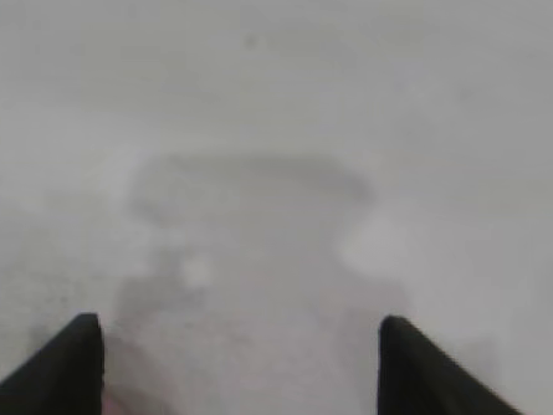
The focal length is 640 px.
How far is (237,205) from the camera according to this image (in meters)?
0.22

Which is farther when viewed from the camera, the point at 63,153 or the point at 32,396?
the point at 63,153

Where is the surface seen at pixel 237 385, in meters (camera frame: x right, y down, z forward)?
(-0.013, 0.061, 0.221)

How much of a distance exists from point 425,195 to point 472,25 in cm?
6.2

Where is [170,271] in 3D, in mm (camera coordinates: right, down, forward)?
(-37, 22, 222)

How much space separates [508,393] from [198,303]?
0.11 m

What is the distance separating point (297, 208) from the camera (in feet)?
0.73

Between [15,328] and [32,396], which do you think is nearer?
[32,396]

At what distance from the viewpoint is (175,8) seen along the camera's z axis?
0.23 m

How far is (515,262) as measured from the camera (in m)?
0.22

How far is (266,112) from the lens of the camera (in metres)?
0.22

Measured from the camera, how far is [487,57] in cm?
22.5

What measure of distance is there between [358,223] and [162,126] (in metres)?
0.08

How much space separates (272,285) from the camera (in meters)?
0.22

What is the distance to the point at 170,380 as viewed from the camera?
0.22m

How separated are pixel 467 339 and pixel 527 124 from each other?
76 mm

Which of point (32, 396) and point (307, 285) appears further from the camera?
point (307, 285)

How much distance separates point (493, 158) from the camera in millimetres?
223

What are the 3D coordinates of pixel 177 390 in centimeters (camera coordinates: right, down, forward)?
(-3.4, 6.4, 22.1)
